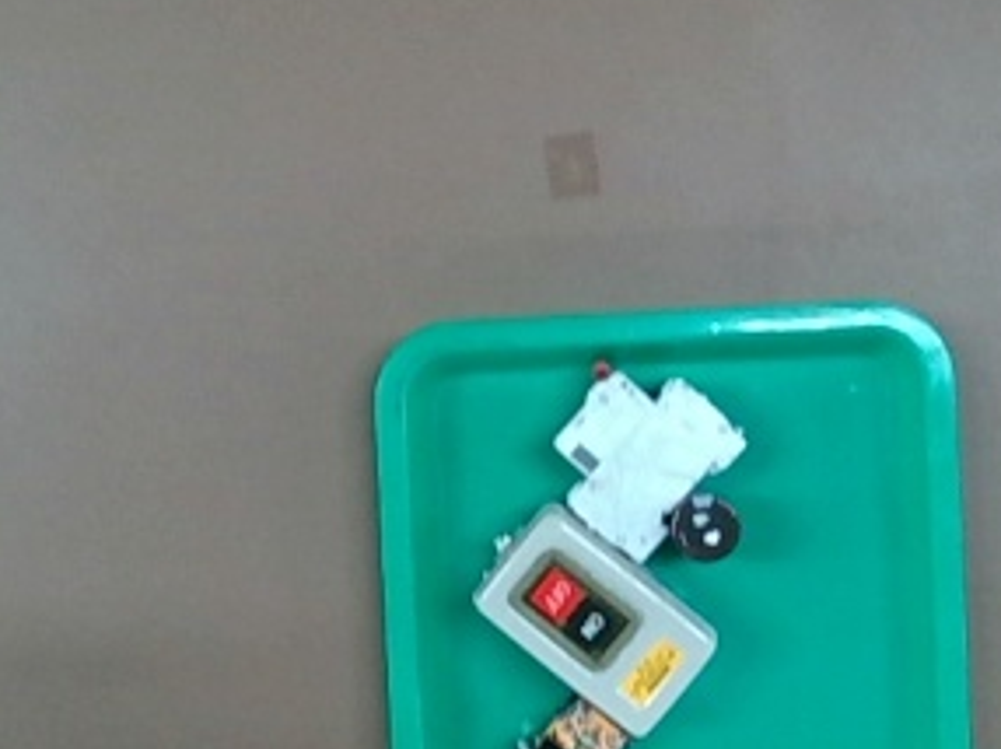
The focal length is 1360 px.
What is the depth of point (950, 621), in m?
0.61
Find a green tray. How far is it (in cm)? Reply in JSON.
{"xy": [911, 673], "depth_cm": 63.2}
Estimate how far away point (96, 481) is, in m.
0.65
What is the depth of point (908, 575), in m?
0.63
